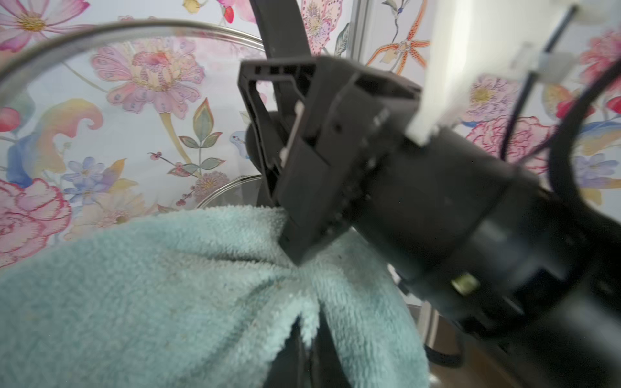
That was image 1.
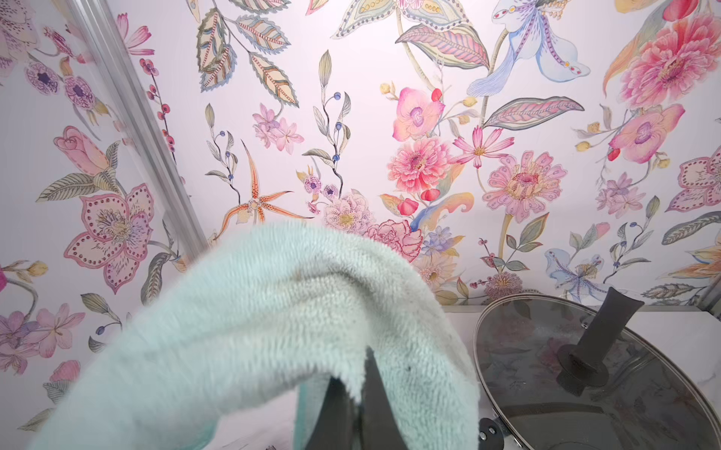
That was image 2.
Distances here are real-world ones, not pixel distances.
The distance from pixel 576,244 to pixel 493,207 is 8.7 inches.
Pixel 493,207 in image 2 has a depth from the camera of 20.9 inches.
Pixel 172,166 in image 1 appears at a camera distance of 17.3 inches.
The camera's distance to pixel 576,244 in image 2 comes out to 22.3 inches.
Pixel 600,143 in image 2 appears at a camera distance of 18.0 inches.
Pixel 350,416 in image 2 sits 2.6 inches from the camera.
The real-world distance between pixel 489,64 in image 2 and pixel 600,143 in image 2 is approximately 10.1 inches.
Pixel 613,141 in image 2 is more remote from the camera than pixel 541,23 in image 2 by 3.0 inches.
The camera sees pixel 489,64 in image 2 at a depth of 16.0 inches.
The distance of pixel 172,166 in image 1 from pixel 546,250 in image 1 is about 20.2 inches.
